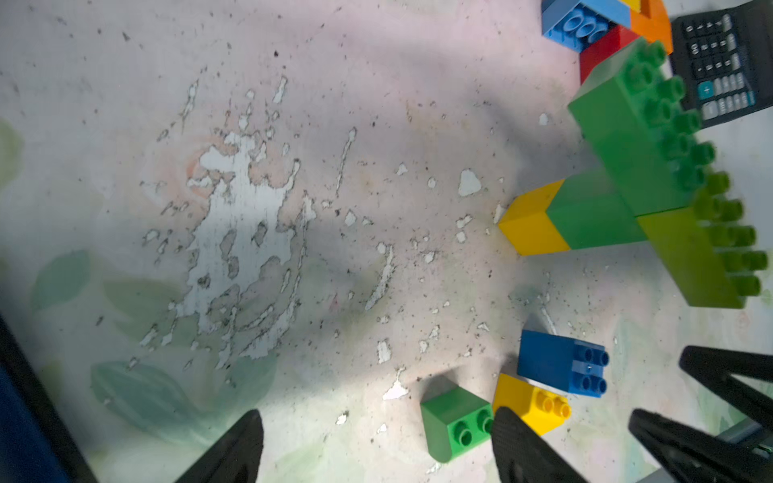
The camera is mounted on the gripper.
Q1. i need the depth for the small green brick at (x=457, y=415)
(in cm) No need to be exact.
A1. The depth is 15 centimetres.

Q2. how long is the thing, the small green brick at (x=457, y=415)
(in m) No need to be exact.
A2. 0.04 metres end to end.

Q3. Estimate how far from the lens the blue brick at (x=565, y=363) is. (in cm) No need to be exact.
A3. The blue brick at (x=565, y=363) sits about 17 centimetres away.

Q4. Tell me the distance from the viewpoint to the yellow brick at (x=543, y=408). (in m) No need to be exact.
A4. About 0.16 metres.

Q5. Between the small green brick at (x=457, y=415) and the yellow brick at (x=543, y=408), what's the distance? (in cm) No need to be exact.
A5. Around 5 centimetres.

